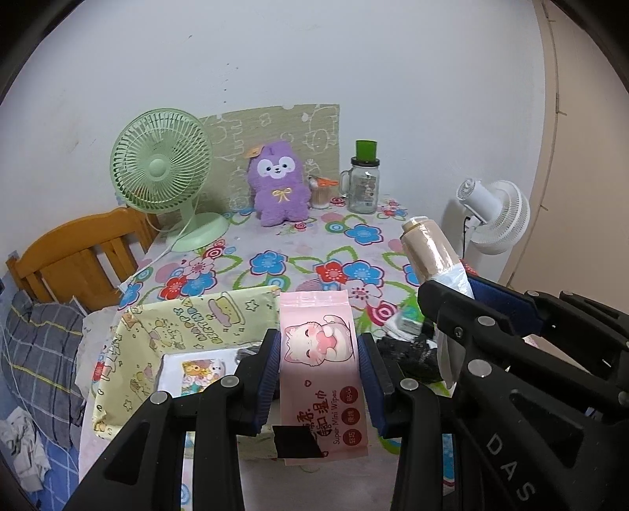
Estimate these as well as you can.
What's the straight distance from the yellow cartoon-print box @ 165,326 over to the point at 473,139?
Around 103.3 cm.

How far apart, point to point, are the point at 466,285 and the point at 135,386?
Best guess: 31.2 cm.

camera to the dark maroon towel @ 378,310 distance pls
I don't see the dark maroon towel anywhere in the frame.

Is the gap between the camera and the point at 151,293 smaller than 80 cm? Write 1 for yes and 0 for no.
1

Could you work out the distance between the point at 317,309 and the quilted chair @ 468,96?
There isn't a quilted chair in this view.

